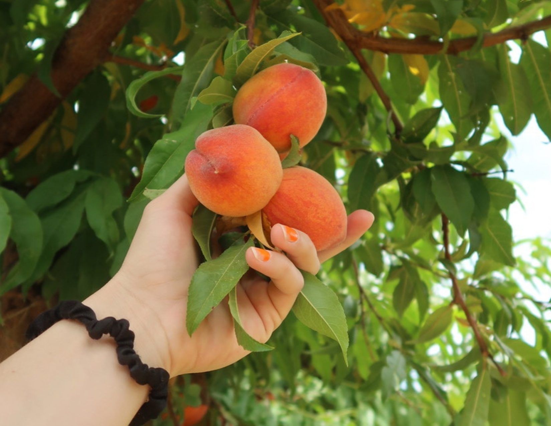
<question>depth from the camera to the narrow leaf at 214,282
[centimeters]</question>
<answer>Around 52.1 cm.</answer>
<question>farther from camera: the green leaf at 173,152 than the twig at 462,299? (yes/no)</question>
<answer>No.</answer>
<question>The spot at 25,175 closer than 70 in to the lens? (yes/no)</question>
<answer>Yes.</answer>
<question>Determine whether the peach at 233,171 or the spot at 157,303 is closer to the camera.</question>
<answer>The peach at 233,171.</answer>
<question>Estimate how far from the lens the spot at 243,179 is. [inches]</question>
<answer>Around 20.7 in.</answer>
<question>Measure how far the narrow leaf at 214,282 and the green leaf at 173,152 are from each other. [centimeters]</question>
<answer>Around 10.3 cm.</answer>
